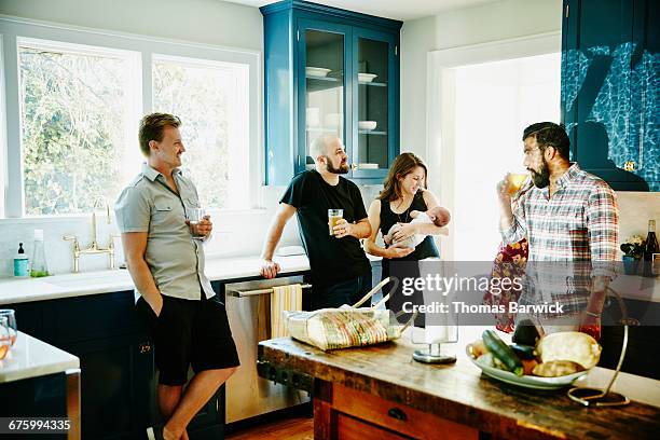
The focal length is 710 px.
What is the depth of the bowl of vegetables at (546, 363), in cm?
199.1
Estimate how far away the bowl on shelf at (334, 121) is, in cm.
485.9
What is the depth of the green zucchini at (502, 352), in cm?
201.2
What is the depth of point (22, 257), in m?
3.748
